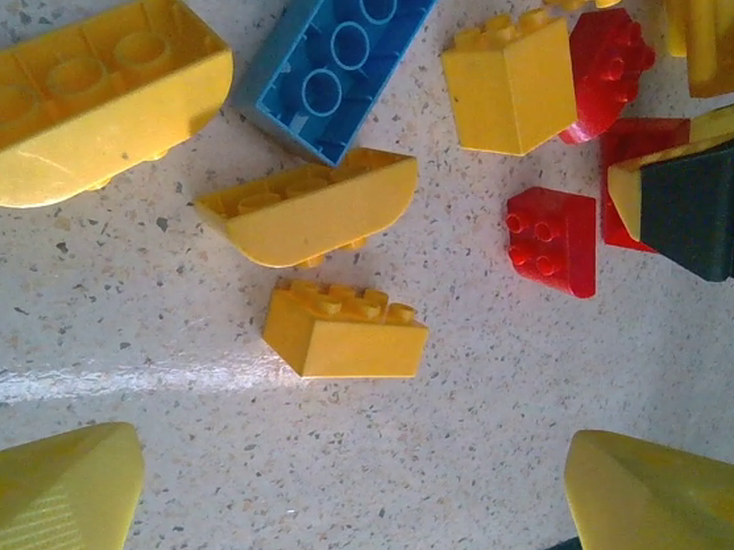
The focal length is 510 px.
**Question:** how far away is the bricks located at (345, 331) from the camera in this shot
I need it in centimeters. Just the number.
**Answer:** 16.3

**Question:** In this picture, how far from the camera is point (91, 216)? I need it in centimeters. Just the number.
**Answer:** 14.1

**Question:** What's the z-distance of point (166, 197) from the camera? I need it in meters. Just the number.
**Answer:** 0.150

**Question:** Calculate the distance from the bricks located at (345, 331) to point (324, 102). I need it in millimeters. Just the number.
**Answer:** 70

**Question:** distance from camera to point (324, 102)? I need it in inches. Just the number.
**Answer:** 5.9

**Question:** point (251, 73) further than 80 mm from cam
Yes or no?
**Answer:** yes

